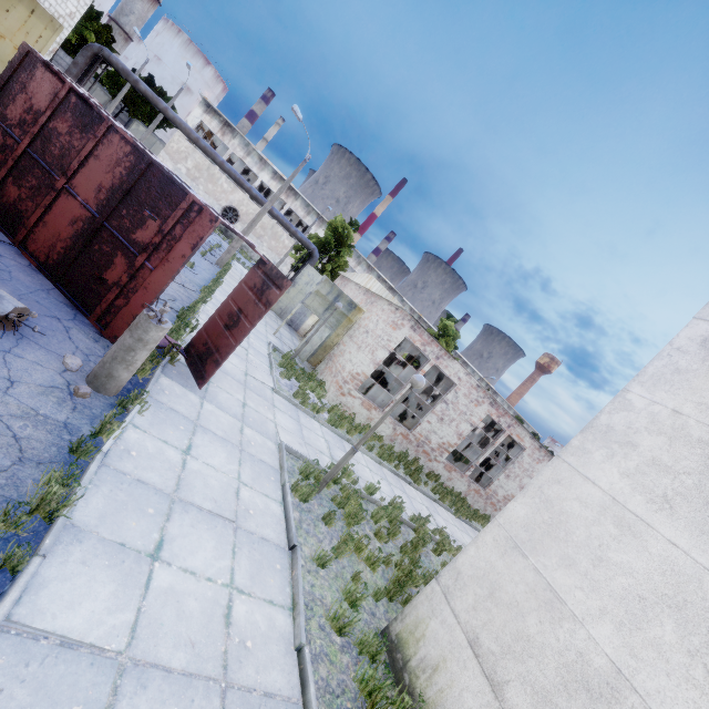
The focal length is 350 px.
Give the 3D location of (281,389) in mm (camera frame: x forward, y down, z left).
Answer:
(11938, 1175, 2443)

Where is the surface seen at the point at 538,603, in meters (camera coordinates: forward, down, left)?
(4.38, 3.07, -2.28)

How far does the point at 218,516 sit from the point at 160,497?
895mm

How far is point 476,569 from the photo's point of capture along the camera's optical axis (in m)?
5.15

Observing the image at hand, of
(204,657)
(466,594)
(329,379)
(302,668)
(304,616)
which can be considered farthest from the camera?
(329,379)

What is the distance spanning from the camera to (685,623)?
11.3 feet

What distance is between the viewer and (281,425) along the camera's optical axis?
9453mm

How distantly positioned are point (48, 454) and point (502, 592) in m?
5.86

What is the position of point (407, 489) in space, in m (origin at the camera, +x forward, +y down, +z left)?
(13.16, 5.00, -1.95)

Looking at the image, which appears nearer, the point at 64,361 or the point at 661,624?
the point at 661,624

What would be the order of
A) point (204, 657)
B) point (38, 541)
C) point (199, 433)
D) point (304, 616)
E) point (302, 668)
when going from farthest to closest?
1. point (199, 433)
2. point (304, 616)
3. point (302, 668)
4. point (204, 657)
5. point (38, 541)

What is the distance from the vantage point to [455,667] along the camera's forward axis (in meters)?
4.61

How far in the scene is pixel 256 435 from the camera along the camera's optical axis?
26.1 feet

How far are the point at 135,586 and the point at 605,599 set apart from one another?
502 cm

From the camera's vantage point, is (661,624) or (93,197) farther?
(93,197)

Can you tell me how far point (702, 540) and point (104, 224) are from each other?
388 inches

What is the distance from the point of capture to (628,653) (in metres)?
3.59

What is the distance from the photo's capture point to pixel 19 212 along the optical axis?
6.95 meters

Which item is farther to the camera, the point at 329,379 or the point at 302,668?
the point at 329,379

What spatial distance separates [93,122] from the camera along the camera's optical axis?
22.2 ft

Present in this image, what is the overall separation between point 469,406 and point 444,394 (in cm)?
146

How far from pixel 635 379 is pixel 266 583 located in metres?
5.96

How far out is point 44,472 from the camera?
3.60 m
